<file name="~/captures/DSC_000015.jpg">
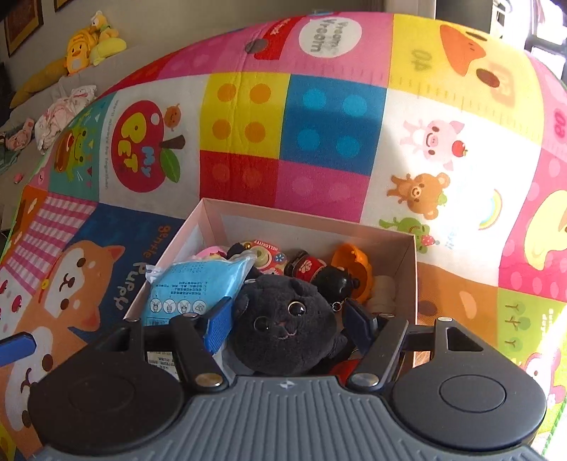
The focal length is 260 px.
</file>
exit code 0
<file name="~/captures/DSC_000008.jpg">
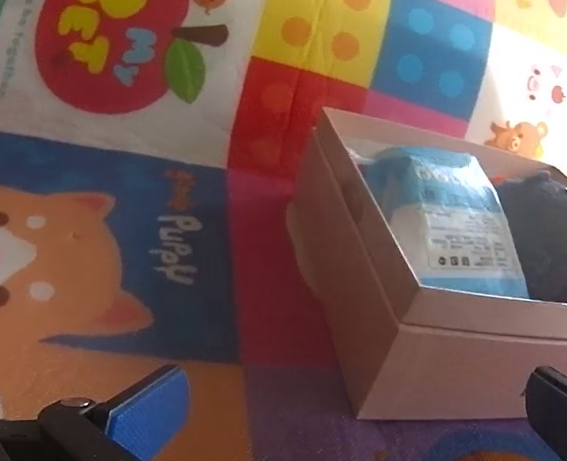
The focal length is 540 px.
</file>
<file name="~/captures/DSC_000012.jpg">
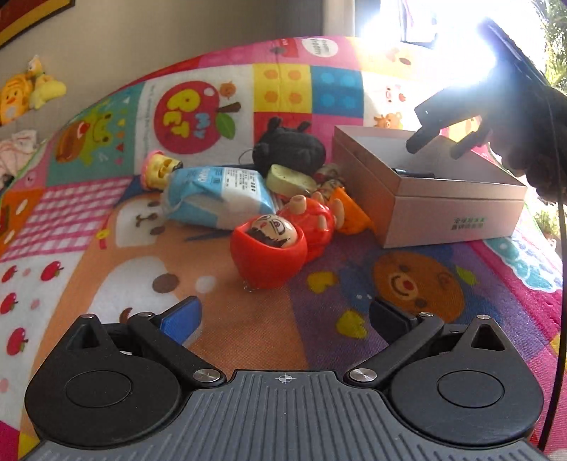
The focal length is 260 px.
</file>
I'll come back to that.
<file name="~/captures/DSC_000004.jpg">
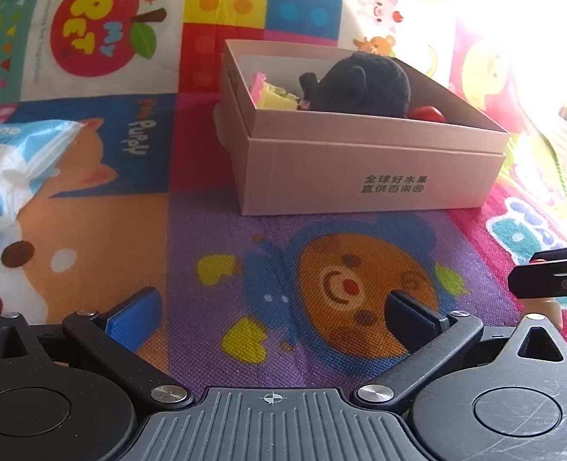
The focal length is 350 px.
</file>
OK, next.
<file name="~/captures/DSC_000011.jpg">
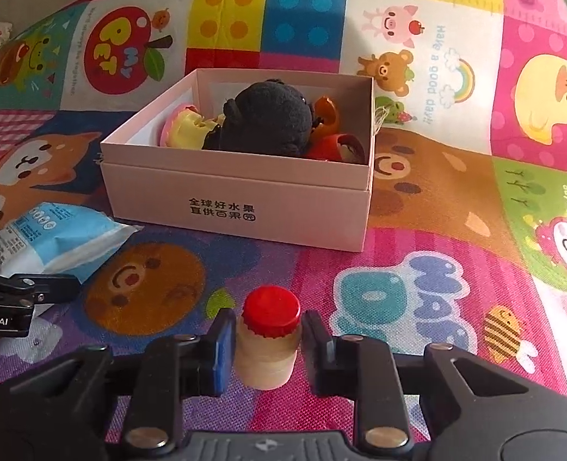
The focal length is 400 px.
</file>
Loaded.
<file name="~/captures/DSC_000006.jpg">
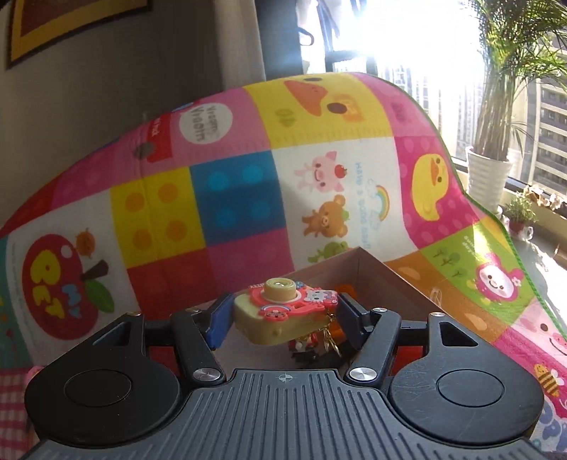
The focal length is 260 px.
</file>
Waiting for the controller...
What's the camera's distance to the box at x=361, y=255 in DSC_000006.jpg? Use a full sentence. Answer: Along the camera's viewing axis, the box at x=361, y=255 in DSC_000006.jpg is 25.8 cm out.
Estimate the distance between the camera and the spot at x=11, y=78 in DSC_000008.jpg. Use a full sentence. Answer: The camera is separated from the spot at x=11, y=78 in DSC_000008.jpg by 34.9 cm.
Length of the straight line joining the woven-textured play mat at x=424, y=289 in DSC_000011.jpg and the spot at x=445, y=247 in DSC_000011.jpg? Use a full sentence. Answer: In the real scene, the woven-textured play mat at x=424, y=289 in DSC_000011.jpg and the spot at x=445, y=247 in DSC_000011.jpg are separated by 5.2 cm, point to point.
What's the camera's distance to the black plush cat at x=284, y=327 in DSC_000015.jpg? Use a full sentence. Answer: Along the camera's viewing axis, the black plush cat at x=284, y=327 in DSC_000015.jpg is 11.6 cm out.
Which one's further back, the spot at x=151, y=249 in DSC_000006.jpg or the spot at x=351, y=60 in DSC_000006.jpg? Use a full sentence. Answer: Between the spot at x=151, y=249 in DSC_000006.jpg and the spot at x=351, y=60 in DSC_000006.jpg, the one lying at greater depth is the spot at x=351, y=60 in DSC_000006.jpg.
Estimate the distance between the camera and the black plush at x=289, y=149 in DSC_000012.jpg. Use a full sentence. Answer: Measured from the camera, the black plush at x=289, y=149 in DSC_000012.jpg is 29.4 cm away.
